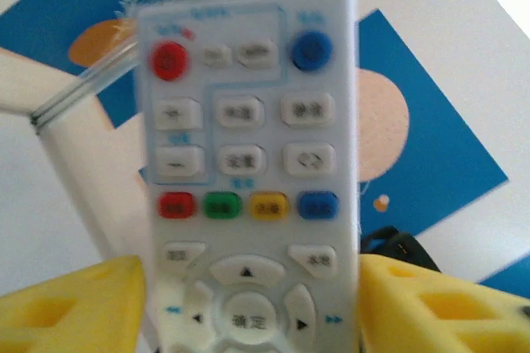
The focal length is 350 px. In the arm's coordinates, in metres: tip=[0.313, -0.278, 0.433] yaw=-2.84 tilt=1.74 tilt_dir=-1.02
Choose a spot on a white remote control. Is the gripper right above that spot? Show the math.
White remote control: at (247, 81)
Going straight down, the gripper lands: below the picture
Offset right in the picture ≈ -0.040 m
Offset up in the picture ≈ -0.012 m (as if seen from straight overhead; perspective puts the point's pixel above the landing spot)
Picture right, in the arm's axes = (cos(yaw), sin(yaw)) = (cos(-2.84), sin(-2.84)) = (-0.955, -0.297)
Picture up, in the arm's axes = (-sin(yaw), cos(yaw)) = (0.297, -0.955)
Move = offset right · picture right + offset up · picture up = -0.040 · (-0.955, -0.297) + (-0.012) · (0.297, -0.955) = (0.035, 0.023) m
New position = tip + move = (0.313, -0.278) + (0.035, 0.023) = (0.348, -0.255) m
Length of the move = √(0.035² + 0.023²) = 0.042 m
Lined up (within 0.02 m)? 0.042 ≥ 0.02, so no
